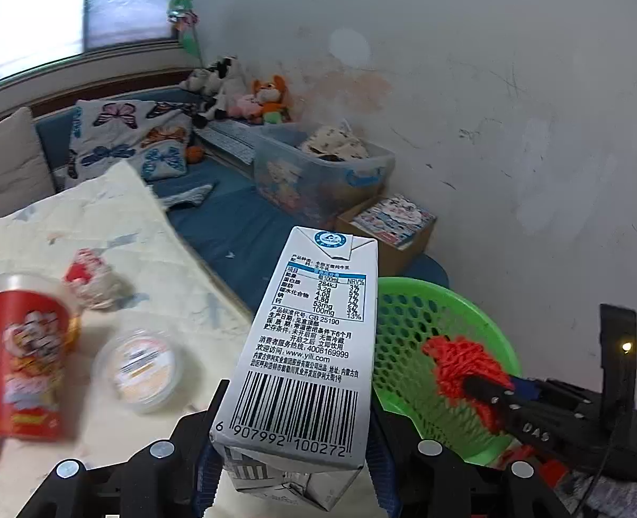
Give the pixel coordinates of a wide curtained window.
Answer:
[28, 9]

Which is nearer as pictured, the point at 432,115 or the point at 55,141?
the point at 432,115

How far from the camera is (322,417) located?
0.249 feet

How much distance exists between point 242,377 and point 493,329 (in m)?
0.40

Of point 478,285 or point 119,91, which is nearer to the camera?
point 478,285

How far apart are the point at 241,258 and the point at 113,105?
1.05 metres

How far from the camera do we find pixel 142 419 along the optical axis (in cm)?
19.4

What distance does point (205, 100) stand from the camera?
1459mm

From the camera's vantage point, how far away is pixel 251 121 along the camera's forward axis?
4.400ft

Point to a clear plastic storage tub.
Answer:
(324,172)

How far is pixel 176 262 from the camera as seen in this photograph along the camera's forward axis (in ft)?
1.13

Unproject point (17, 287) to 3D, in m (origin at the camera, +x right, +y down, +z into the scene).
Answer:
(-0.214, 0.010, 0.159)

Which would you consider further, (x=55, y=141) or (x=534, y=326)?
(x=55, y=141)

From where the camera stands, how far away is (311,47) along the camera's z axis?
1.11 metres

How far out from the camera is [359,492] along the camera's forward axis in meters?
0.18

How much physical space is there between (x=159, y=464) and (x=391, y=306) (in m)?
0.41

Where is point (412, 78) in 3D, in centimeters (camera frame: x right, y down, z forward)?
(29.5, -56.7, 87.3)

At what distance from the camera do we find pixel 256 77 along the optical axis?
4.572 feet

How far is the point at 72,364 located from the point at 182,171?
4.021 feet
